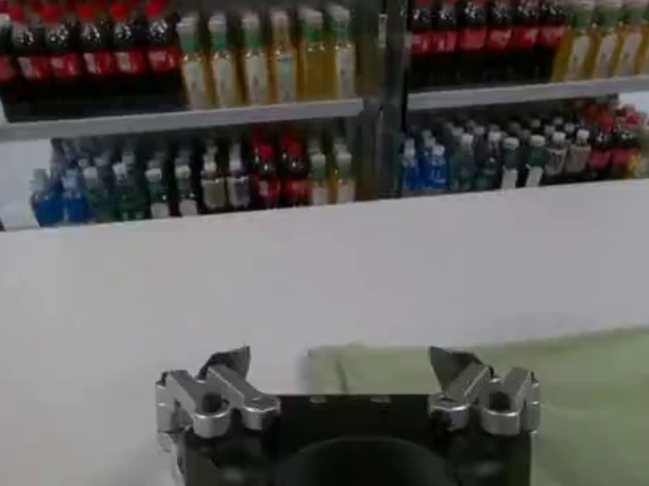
- Depth estimate for pixel (288,377), please. Roughly is fine. Don't use digits.
- ten inches
- What's the z-distance of pixel (516,69) from the camera? Roughly is fine. Don't use digits.
- forty-six inches
- Kindly provide the distance between pixel (516,69) and pixel (386,209). Roughly is fine. Don't use digits.
- thirty-eight inches
